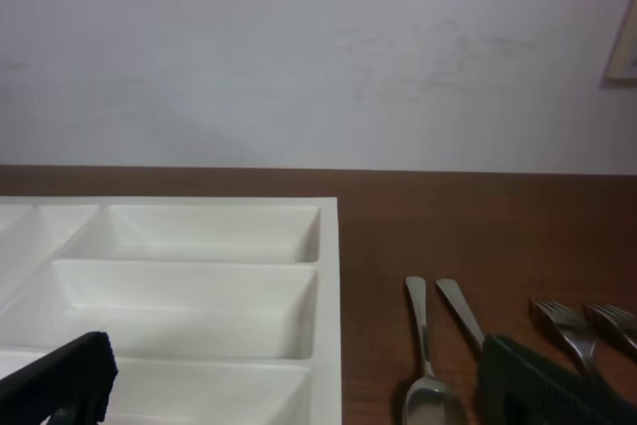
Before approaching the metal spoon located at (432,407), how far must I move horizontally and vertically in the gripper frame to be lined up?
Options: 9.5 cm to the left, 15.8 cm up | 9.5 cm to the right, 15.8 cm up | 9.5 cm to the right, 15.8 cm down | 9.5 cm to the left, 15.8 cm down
9.5 cm to the right, 15.8 cm down

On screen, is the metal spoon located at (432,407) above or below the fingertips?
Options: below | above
below

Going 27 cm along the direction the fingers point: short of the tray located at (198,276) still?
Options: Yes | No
No

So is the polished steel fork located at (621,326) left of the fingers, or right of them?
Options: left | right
right

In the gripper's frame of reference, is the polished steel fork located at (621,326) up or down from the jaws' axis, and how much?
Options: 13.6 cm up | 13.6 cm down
13.6 cm down

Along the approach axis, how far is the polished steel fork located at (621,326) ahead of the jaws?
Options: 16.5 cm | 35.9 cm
16.5 cm

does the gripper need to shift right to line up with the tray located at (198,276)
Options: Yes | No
No

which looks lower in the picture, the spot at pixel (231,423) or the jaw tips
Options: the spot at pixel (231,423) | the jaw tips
the spot at pixel (231,423)

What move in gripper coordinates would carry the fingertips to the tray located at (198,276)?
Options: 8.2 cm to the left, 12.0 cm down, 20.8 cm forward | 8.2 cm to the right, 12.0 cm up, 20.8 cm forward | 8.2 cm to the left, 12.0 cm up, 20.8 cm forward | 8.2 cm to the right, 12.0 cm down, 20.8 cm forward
8.2 cm to the left, 12.0 cm down, 20.8 cm forward

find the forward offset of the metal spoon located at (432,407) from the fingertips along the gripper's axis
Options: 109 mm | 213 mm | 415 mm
109 mm

